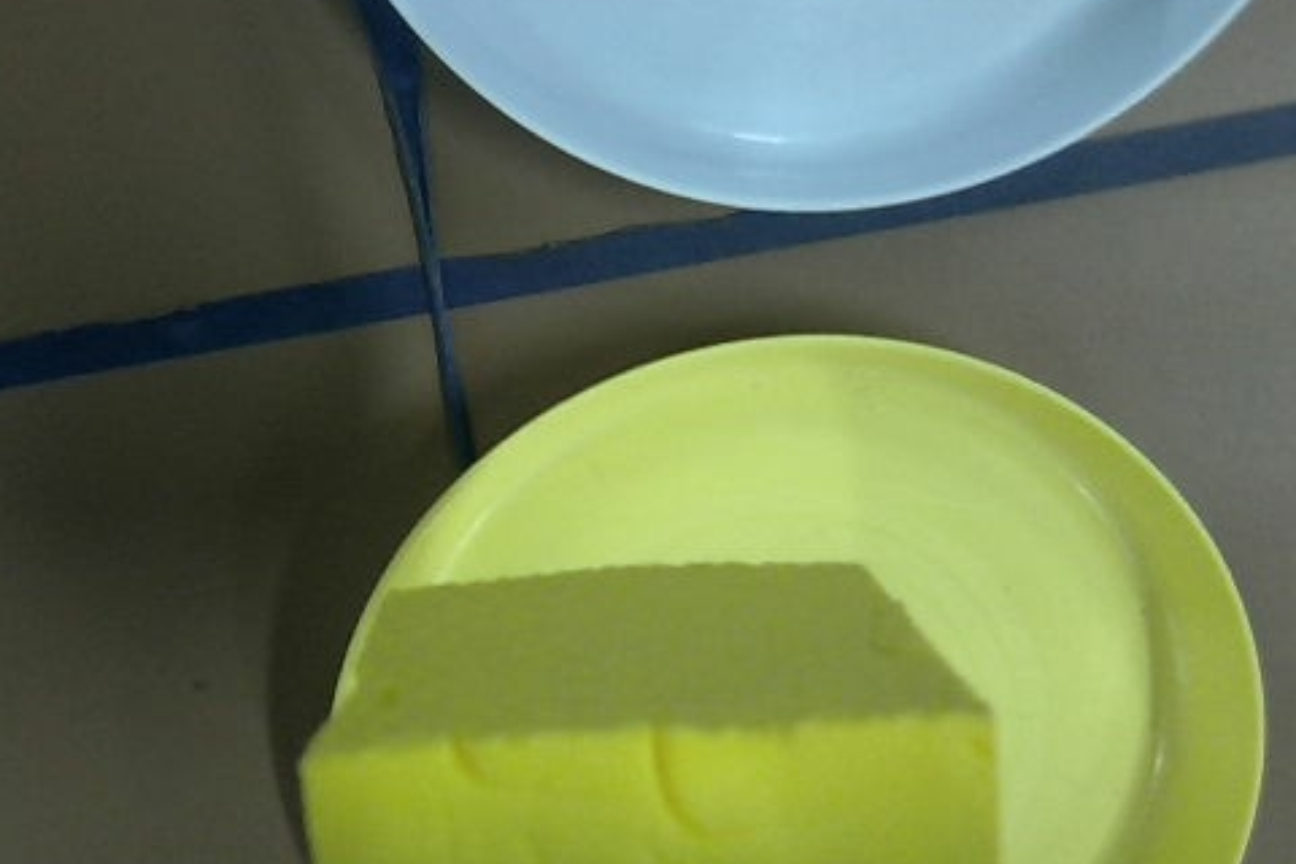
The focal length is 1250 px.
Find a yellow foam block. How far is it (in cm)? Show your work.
Position in the image: (627, 803)
Opposite edges: (306, 801), (994, 801)
Size in the image = 994 − 306 = 688 px
Actual size ≈ 5.9 cm
Distance = focal length × actual size / size in the image = 1250 × 5.9 / 688 = 10.7 cm
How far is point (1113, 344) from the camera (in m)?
0.26
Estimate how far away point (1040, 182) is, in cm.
24.8
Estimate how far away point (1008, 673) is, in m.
0.27
